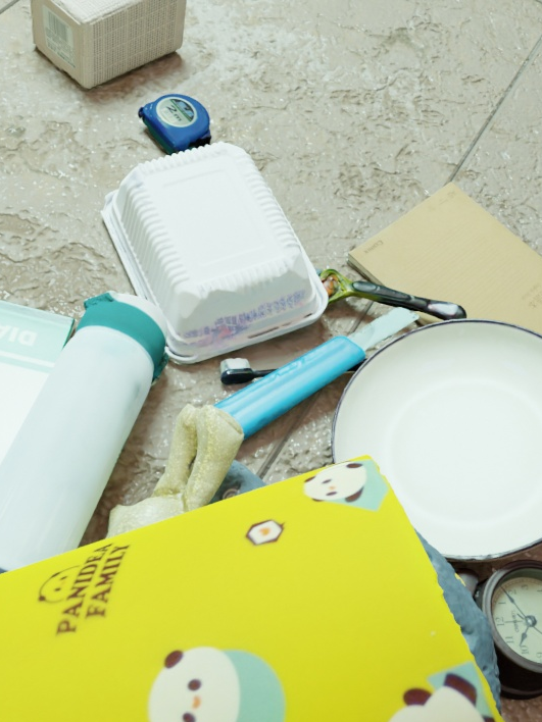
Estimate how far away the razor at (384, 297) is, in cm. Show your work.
Edge pixels: (318, 275), (467, 317)
Physical span across the view ≈ 12.3 cm
Span in pixels = √((467 − 318)² + (317 − 275)²) = 155 px
Focal length ≈ 940 px
Depth = focal length × physical span / span in pixels = 940 × 12.3 / 155 = 74.6 cm
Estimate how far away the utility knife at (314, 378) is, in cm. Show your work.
Edge pixels: (234, 419), (415, 313)
Physical span across the view ≈ 15.5 cm
Span in pixels = √((415 − 234)² + (419 − 313)²) = 210 px
Depth = focal length × physical span / span in pixels = 940 × 15.5 / 210 = 69.4 cm
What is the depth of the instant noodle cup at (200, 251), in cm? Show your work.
Edge pixels: (164, 156), (257, 343)
Physical span across the view ≈ 16.1 cm
Span in pixels = √((257 − 164)² + (343 − 156)²) = 209 px
Depth = focal length × physical span / span in pixels = 940 × 16.1 / 209 = 72.4 cm
